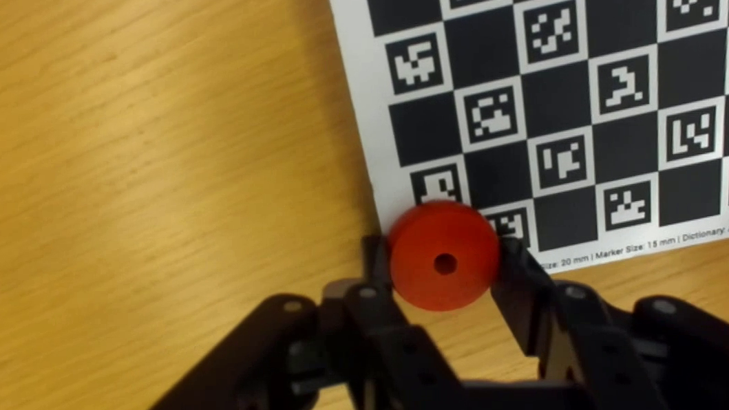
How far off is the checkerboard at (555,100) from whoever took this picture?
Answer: 15.2 cm
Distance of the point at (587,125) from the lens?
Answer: 15.6 cm
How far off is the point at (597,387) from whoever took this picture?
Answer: 8.8 cm
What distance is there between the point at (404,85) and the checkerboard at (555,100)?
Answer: 4.6 cm
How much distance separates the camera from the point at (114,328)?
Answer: 18.2 cm
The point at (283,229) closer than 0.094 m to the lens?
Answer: no
